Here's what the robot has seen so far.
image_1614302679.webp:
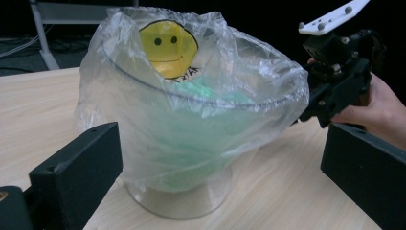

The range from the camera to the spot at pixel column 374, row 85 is 0.243 m.
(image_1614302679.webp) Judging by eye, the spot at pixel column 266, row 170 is 0.300 m from the camera.
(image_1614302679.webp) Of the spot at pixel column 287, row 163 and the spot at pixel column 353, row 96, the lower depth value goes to the spot at pixel column 353, row 96.
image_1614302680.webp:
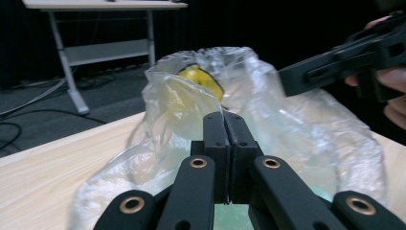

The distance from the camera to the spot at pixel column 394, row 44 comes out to 0.143 m.
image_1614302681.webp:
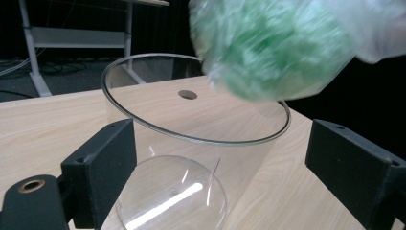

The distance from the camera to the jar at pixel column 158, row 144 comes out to 0.118 m.
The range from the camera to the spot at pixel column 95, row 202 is 0.064 m.
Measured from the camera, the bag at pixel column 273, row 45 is 0.137 m away.
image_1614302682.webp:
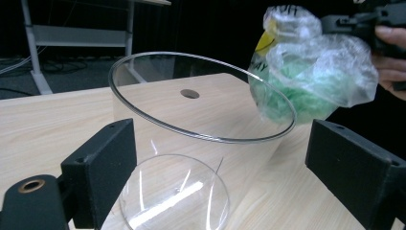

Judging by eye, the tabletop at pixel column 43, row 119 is 0.326 m from the camera.
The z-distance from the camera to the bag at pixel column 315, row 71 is 0.248 m.
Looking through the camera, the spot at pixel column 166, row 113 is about 0.223 m away.
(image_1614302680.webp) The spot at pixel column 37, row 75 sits 1.954 m from the camera.
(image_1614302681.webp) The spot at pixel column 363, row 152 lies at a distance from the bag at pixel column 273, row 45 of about 0.090 m.
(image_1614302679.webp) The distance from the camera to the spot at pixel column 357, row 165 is 0.075 m.
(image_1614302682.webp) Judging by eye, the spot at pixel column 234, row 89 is 0.224 m from the camera.
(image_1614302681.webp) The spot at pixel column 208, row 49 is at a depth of 0.158 m.
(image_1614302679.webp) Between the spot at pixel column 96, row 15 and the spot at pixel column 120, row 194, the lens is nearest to the spot at pixel column 120, row 194.
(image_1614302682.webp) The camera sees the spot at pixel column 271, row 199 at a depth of 0.301 m.
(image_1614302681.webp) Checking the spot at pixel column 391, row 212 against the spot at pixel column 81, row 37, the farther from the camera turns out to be the spot at pixel column 81, row 37.
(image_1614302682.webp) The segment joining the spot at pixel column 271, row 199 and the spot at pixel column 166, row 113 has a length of 0.202 m.
